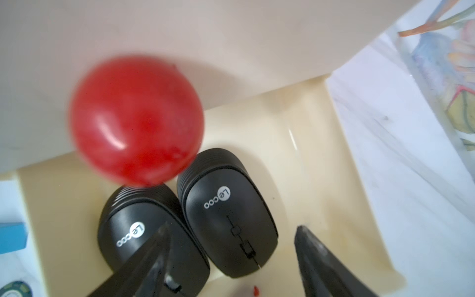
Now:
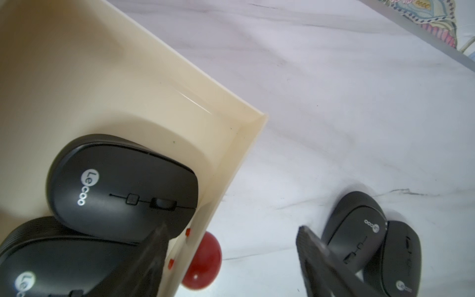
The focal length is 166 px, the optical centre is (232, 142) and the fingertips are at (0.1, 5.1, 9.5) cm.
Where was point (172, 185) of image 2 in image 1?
[261, 237]
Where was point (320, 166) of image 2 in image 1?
out of view
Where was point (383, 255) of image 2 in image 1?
out of view
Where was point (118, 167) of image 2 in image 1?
[240, 201]
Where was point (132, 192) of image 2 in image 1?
[239, 226]
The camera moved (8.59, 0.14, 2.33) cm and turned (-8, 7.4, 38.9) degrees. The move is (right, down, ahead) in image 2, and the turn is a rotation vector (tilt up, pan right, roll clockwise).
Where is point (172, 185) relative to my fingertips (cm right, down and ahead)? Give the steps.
In image 1: (261, 237)
Lens distortion: small
Corrected for the turn = (261, 237) rotated by (8, -7.4, -38.9) degrees = (281, 179)
Disparity in x = 281 − 172 = 109 px
Pixels from centre = 281 − 232 = 49 px
Depth = (focal length × move right − pixels from centre × move ahead) / disparity = (166 × 8.59 − 49 × 2.33) / 109 = (1425.94 − 114.17) / 109 = 1311.77 / 109 = 12.0 cm
Right of the camera ≈ -4.3 cm
Down from the camera ≈ 2.9 cm
Offset = (right, down, depth) − fingertips = (-4.3, 2.9, 12.0) − (0.1, 5.1, 9.5) = (-4.4, -2.2, 2.5) cm
Would the fingertips close on that exact spot? no
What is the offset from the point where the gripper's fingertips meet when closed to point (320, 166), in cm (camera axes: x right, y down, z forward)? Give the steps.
In image 1: out of view, so can't triangulate
Depth by eye ≈ 23.0 cm
Right of the camera ≈ 12.3 cm
Down from the camera ≈ 3.1 cm
Offset = (right, down, depth) − fingertips = (12.3, 3.1, 23.0) − (0.1, 5.1, 9.5) = (12.2, -2.0, 13.5) cm
Would the fingertips close on that exact spot? no
